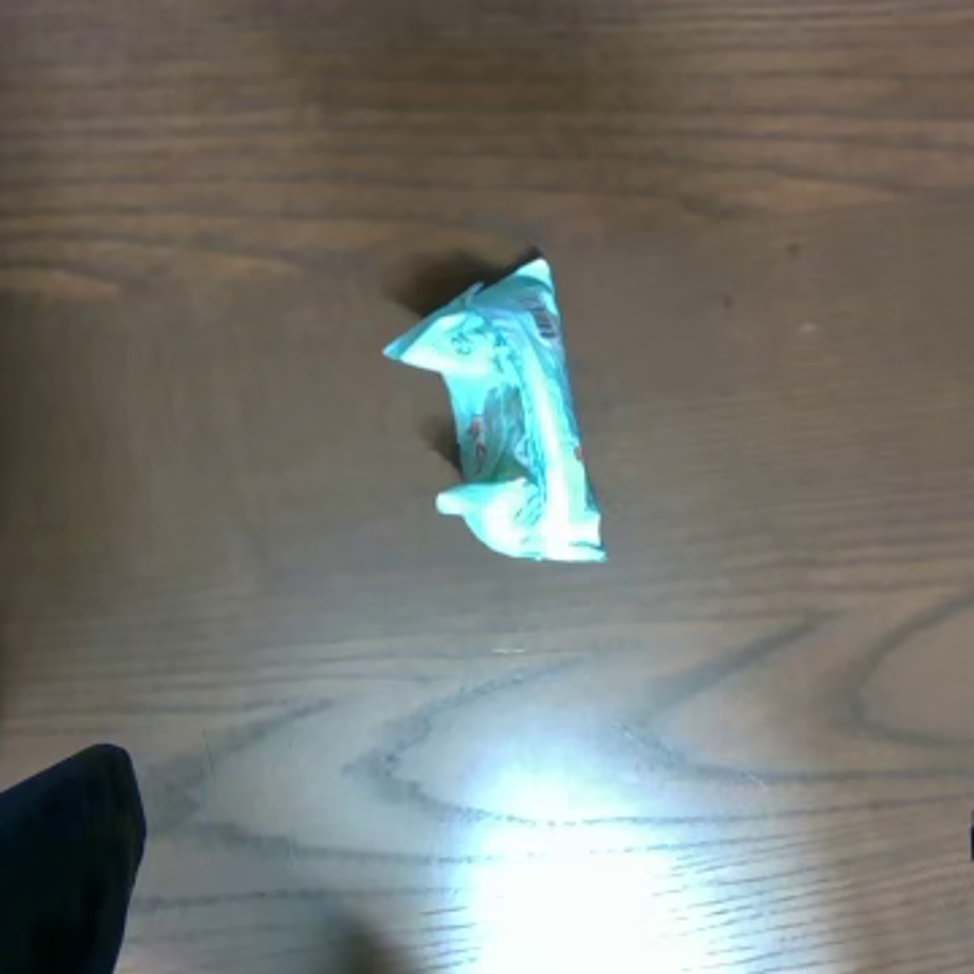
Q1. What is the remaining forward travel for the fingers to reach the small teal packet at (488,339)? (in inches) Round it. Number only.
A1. 11

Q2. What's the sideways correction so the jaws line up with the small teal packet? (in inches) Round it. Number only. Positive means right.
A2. -1

